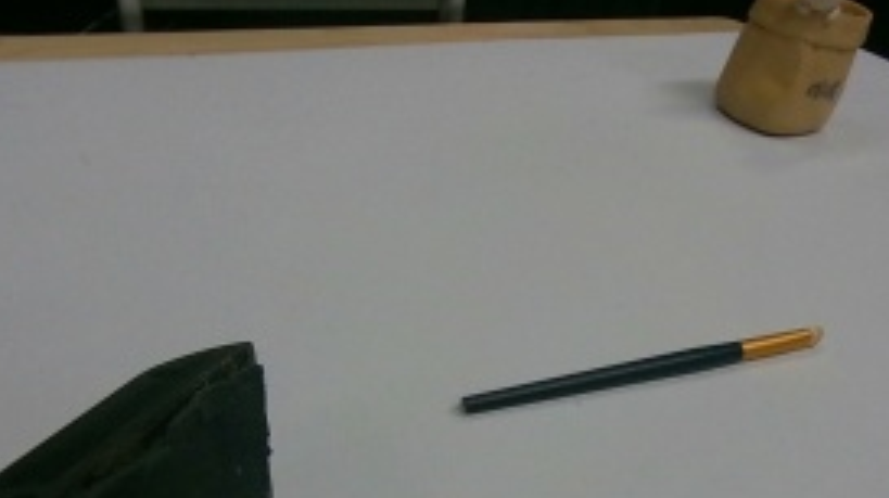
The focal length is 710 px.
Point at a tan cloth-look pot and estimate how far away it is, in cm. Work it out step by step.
Location: (789, 69)
Endpoints: (741, 37), (841, 83)
Size in pixels = √((841 − 741)² + (83 − 37)²) = 110 px
Actual size ≈ 7.1 cm
Depth = focal length × actual size ÷ size in pixels = 710 × 7.1 ÷ 110 = 45.8 cm
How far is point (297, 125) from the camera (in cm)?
35.3
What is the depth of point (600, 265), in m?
0.303
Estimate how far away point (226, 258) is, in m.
0.260
